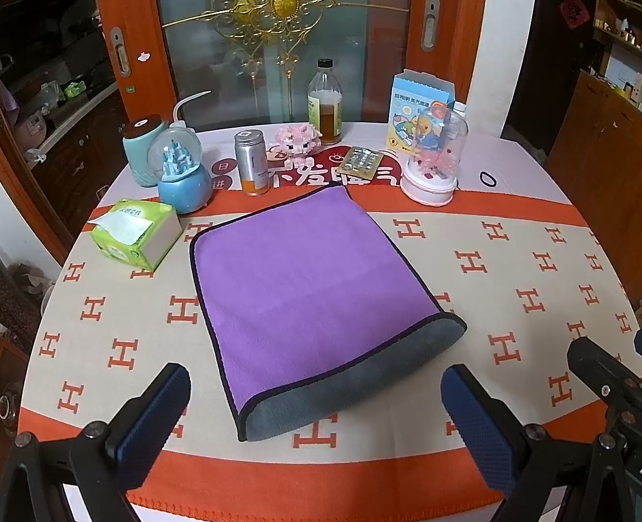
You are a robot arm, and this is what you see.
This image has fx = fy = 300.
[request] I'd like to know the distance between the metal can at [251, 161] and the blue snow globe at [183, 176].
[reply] roughly 11.8 centimeters
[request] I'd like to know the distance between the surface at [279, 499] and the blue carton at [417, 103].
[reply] roughly 68.4 centimeters
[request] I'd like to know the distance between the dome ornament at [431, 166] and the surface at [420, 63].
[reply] roughly 38.3 centimeters
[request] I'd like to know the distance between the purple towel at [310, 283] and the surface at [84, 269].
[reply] roughly 41.3 centimeters
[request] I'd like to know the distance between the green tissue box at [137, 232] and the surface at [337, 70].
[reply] roughly 62.8 centimeters
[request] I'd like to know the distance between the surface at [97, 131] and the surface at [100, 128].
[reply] roughly 4.0 centimeters
